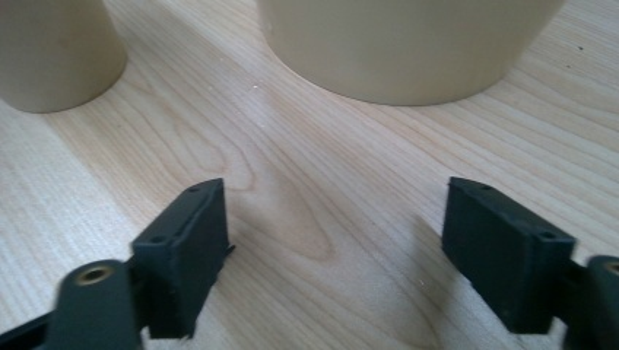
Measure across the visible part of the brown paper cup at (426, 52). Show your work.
Physical span ≈ 10.1 cm
Opposite edges: (276, 52), (520, 52)
Apparent span = 520 - 276 = 244 px
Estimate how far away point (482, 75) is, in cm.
12.8
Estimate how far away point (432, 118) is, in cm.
13.2
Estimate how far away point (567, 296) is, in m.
0.06
